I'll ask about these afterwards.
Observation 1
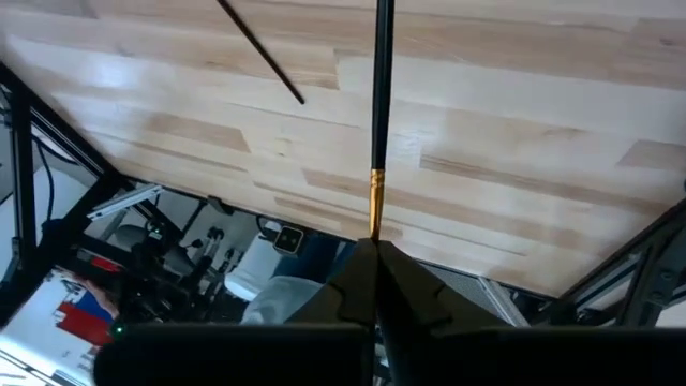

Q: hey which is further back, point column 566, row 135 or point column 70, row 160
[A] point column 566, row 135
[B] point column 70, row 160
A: B
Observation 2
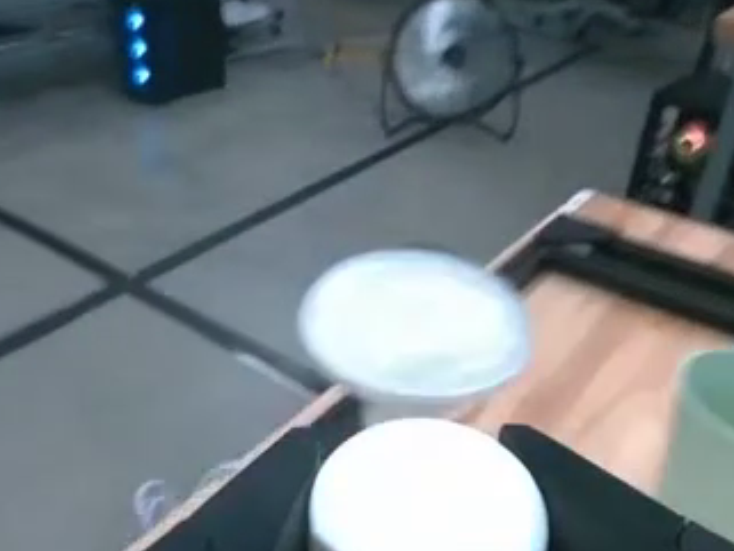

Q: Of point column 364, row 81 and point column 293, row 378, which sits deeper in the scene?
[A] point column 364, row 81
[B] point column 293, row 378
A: A
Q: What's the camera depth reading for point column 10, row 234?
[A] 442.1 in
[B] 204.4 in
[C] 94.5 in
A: C
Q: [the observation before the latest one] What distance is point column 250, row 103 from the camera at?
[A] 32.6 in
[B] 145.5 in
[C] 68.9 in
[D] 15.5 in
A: D
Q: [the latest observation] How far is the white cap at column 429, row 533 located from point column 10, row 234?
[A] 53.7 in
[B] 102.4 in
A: B
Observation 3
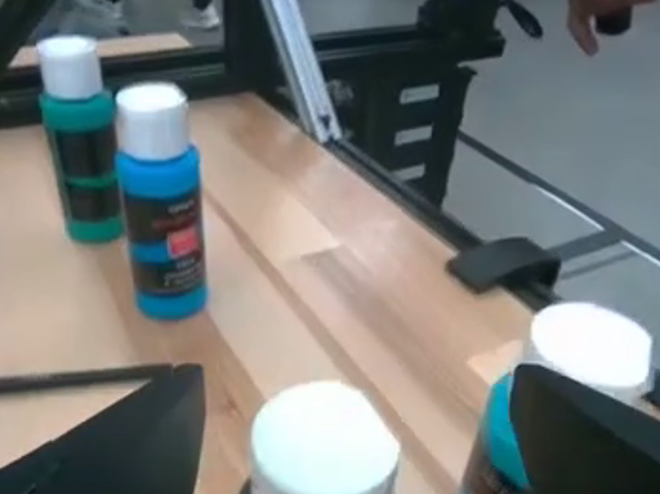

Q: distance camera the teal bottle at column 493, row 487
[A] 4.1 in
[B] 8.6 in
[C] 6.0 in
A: C
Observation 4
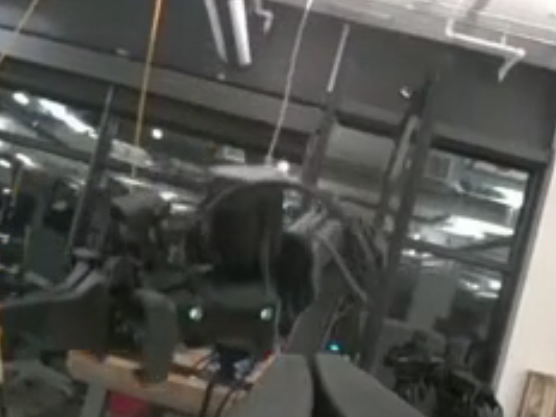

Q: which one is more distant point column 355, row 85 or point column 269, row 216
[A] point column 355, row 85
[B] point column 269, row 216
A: A
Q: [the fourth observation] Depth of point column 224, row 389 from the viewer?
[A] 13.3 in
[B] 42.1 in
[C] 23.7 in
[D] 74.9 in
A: D
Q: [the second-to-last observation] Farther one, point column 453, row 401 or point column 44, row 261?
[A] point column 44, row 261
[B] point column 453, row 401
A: A
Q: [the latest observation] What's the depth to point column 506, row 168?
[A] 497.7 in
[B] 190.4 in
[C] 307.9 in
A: B
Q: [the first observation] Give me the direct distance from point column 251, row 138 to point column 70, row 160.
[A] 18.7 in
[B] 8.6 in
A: A
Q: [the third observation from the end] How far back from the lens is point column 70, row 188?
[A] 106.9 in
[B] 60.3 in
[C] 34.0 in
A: A
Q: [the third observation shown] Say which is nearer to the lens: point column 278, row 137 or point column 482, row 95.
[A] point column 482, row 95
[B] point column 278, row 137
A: B
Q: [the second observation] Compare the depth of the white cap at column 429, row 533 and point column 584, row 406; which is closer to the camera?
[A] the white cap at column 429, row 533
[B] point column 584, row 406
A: A
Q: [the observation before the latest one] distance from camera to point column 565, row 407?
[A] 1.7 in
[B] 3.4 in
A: B
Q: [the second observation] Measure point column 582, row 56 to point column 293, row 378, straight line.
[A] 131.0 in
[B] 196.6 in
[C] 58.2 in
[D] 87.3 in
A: A
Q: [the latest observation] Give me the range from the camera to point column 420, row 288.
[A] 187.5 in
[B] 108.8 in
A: A
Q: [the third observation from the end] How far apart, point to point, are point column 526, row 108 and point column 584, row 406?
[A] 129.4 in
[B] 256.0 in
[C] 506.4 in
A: A
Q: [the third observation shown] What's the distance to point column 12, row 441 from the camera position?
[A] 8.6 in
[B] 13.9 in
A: A
